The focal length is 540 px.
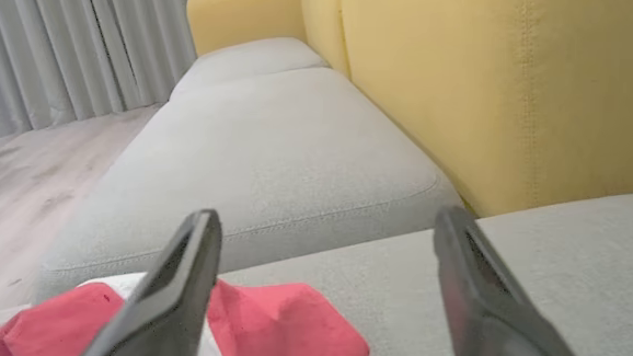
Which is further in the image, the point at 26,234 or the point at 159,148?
the point at 26,234

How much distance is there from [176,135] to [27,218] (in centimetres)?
116.8

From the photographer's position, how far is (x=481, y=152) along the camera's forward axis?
684 mm

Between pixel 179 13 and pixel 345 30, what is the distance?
222.8 centimetres

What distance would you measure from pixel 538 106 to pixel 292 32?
2.336 m

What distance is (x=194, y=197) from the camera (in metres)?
0.721

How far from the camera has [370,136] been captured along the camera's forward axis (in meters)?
0.854

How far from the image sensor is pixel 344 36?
1.621 m

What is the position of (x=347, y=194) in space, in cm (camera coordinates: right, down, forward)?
(4.0, 2.1, 68.2)

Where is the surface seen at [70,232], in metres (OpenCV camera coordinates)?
(-0.325, 0.073, 0.716)

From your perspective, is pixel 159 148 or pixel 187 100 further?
pixel 187 100

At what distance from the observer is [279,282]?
1.440ft

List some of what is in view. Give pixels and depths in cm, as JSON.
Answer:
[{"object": "yellow backrest", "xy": [551, 16], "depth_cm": 54.8}]

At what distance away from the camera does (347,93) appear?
3.922 feet

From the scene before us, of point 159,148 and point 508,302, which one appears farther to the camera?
point 159,148

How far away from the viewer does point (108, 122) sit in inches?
132.56

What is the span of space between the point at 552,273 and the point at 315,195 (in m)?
0.350

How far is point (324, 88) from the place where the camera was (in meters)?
1.258
